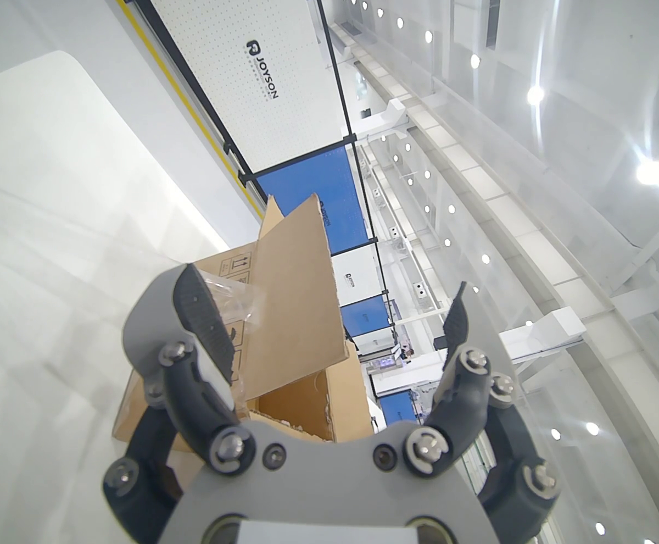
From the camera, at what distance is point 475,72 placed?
16.798 ft

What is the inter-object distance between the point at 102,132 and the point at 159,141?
4.756 ft

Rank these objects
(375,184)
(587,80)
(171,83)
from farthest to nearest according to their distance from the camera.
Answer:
1. (375,184)
2. (587,80)
3. (171,83)

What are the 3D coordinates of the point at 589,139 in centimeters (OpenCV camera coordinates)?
(395.2, -201.3, 364.9)

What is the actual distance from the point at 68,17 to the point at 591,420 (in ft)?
24.828

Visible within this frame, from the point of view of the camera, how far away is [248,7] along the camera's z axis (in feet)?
5.443

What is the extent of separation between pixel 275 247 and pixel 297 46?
2.244 meters

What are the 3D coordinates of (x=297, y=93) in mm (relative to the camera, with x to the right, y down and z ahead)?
(-261, -1468, 2106)

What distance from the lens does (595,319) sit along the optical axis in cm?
400.9

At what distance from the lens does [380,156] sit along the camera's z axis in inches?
313.24

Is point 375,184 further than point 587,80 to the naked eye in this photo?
Yes

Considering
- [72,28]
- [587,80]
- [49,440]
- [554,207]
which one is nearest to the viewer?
[49,440]

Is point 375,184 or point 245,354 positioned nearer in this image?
point 245,354

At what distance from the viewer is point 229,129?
2.235 m

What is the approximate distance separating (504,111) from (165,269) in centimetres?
657.4

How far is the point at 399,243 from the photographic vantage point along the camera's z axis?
731.7cm

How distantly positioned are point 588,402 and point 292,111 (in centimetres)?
635.5

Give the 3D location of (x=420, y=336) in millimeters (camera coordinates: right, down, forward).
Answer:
(2367, 1655, 6764)

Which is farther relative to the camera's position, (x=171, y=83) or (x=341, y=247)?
(x=341, y=247)

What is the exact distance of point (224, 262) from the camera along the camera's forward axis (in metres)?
0.384

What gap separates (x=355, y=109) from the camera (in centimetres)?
736.7

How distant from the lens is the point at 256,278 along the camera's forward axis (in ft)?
1.101

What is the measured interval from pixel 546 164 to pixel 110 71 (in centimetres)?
602.9
